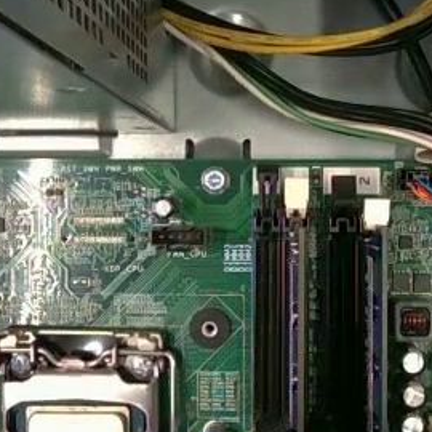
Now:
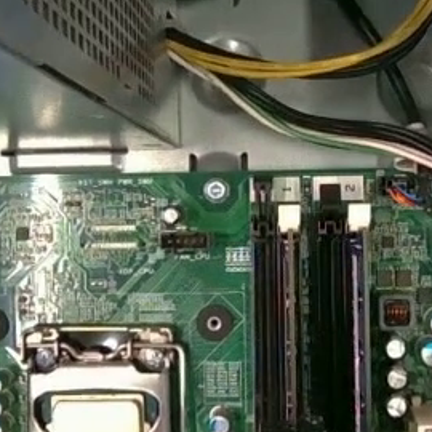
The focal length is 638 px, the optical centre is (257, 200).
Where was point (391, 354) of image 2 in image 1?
[407, 368]
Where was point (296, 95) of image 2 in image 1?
[306, 76]
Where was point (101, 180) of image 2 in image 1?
[86, 166]
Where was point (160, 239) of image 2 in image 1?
[151, 233]
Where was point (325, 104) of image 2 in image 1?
[338, 87]
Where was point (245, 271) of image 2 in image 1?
[245, 271]
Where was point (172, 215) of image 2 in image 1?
[164, 207]
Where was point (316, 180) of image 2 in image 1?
[326, 171]
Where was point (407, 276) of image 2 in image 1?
[426, 280]
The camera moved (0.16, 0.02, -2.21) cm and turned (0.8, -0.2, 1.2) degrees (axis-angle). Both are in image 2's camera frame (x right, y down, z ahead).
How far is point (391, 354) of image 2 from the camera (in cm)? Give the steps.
Match in image 1: (407, 368)
Lens distortion: small
With the camera's turn undone = (407, 368) rotated by (-0.8, 0.2, -1.2) degrees = (414, 374)
Disparity in x = 414 - 391 = 23 px
Pixels from centre = 414 - 257 = 157 px
Depth = (focal length × move right - pixels from centre × move ahead) / disparity = (638 × 0.16 - 157 × (-2.21)) / 23 = (102.08 - (-346.97)) / 23 = 449.05 / 23 = 19.5 cm
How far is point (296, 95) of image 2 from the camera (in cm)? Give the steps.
Match in image 1: (306, 76)
Lens distortion: small
With the camera's turn undone = (306, 76) rotated by (-0.8, 0.2, -1.2) degrees = (306, 84)
Disparity in y = 84 - 95 = -11 px
Pixels from centre = 84 - 200 = -116 px
Depth = (focal length × move down - pixels from centre × move ahead) / disparity = (638 × 0.02 - (-116) × (-2.21)) / (-11) = (12.76 - 256.36) / (-11) = -243.6 / (-11) = 22.1 cm
